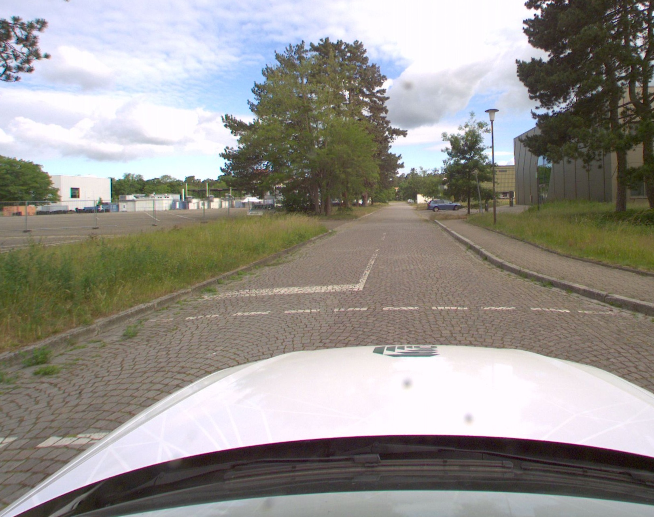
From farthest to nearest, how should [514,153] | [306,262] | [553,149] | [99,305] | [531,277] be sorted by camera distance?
1. [514,153]
2. [553,149]
3. [306,262]
4. [531,277]
5. [99,305]

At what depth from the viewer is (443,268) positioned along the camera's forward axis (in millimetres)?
8772

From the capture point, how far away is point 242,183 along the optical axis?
1590 inches

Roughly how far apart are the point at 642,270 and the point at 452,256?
15.1ft

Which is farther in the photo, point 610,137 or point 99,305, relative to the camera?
point 610,137

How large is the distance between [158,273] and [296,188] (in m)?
31.8

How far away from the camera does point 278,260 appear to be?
39.6ft

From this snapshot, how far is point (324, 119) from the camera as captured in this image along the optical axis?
103ft

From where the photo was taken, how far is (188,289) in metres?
7.80

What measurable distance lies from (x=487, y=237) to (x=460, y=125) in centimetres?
1792

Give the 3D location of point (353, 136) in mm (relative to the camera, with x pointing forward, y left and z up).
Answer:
(30592, -2197, 9588)

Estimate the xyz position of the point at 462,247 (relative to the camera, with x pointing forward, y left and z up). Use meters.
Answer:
(12.48, -4.48, 0.30)

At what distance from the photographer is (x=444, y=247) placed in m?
12.3

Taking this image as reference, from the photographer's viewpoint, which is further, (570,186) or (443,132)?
(570,186)

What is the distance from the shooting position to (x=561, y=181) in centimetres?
3766

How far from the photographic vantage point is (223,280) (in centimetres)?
884

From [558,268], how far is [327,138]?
1171 inches

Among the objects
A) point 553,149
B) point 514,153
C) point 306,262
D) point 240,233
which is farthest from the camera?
point 514,153

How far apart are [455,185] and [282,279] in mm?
21672

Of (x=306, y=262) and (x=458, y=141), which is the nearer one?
(x=306, y=262)

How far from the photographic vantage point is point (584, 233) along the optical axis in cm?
902

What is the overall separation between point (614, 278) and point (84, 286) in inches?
331

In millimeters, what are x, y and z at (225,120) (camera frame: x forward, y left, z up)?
(42226, 10449, 14397)
